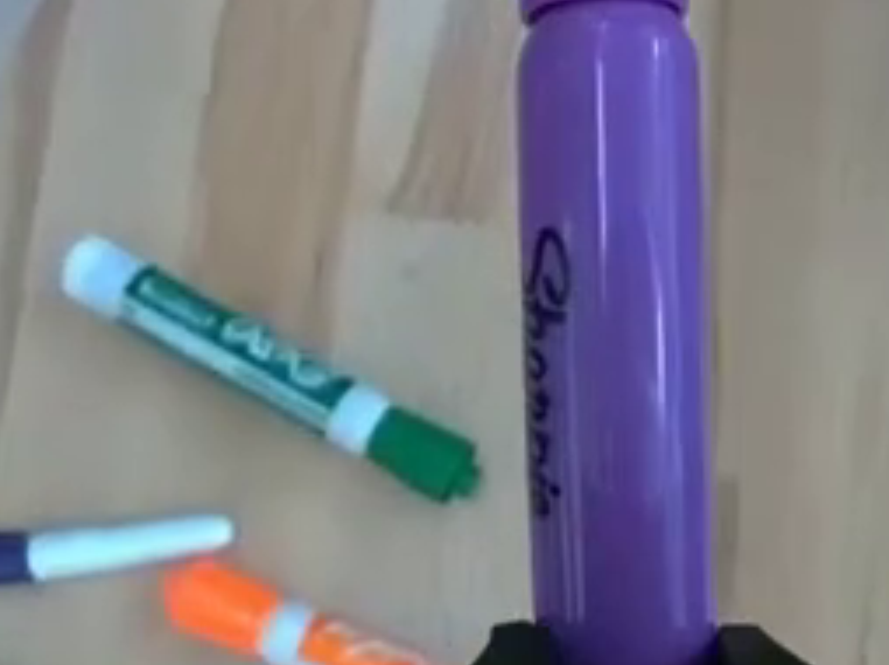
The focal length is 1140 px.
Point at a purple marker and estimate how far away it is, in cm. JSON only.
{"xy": [645, 155], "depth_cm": 9.7}
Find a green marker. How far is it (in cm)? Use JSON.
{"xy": [110, 278], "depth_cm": 29.6}
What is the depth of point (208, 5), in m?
0.32
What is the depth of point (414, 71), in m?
0.32
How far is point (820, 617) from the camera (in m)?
0.29
